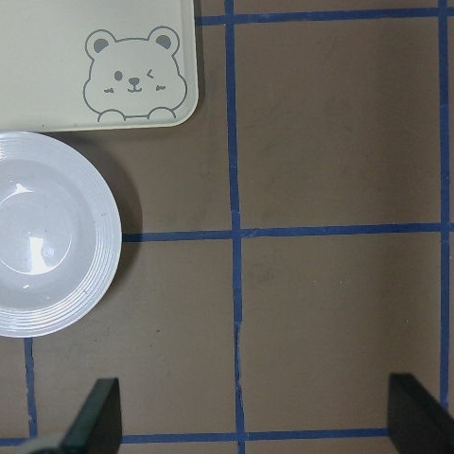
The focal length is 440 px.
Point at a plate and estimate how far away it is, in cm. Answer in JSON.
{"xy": [20, 231], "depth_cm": 50.0}
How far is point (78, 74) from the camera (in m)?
0.492
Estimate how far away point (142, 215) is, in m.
0.503
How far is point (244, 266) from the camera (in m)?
0.505
